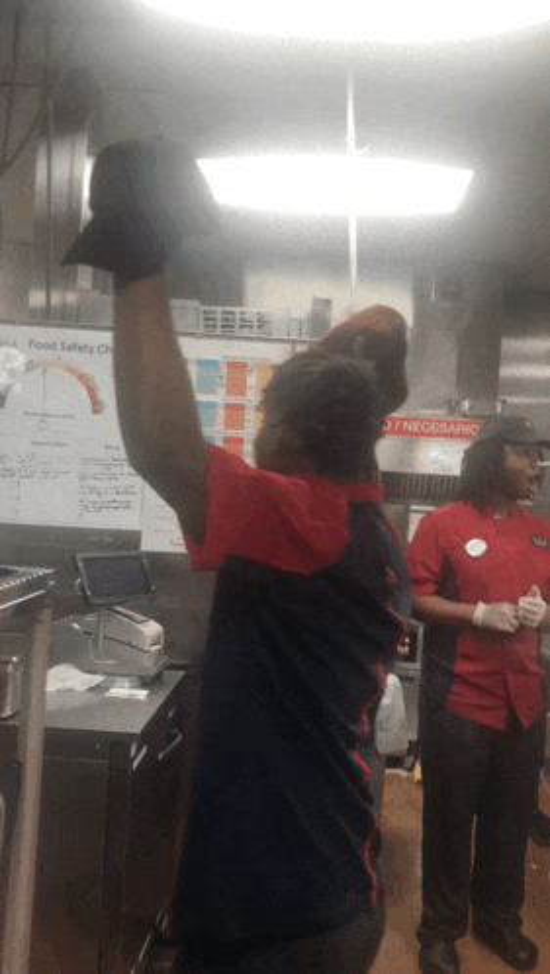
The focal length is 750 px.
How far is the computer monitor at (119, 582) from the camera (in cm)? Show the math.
Endpoints: (77, 583), (153, 583)
True size ≈ 20.7 cm
Size in pixels = 153 − 77 = 76 px
Distance from the camera = focal length × true size / size in pixels = 750 × 20.7 / 76 = 204.3 cm
